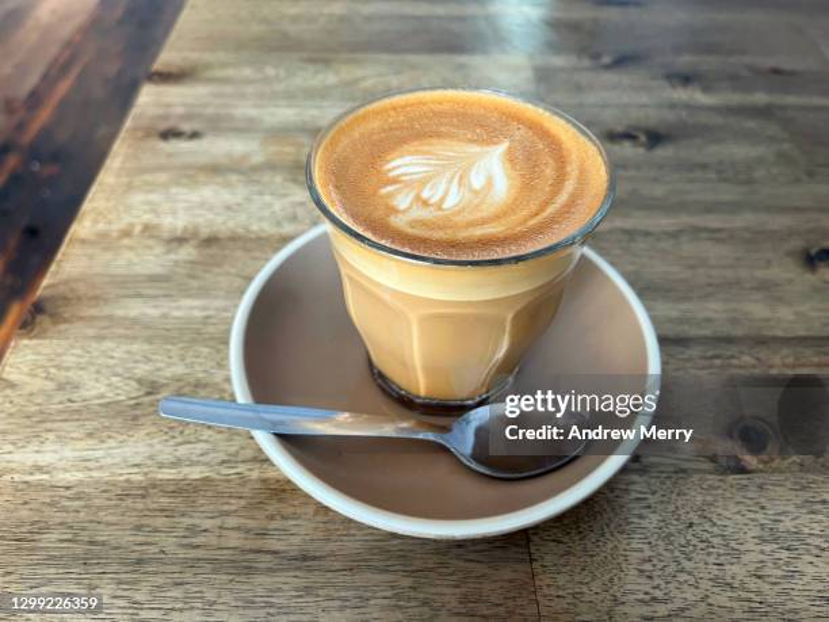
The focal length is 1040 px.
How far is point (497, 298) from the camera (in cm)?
31.5
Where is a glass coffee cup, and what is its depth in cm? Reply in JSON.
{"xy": [450, 301], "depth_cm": 31.4}
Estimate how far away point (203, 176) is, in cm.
44.6
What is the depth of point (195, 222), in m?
0.421
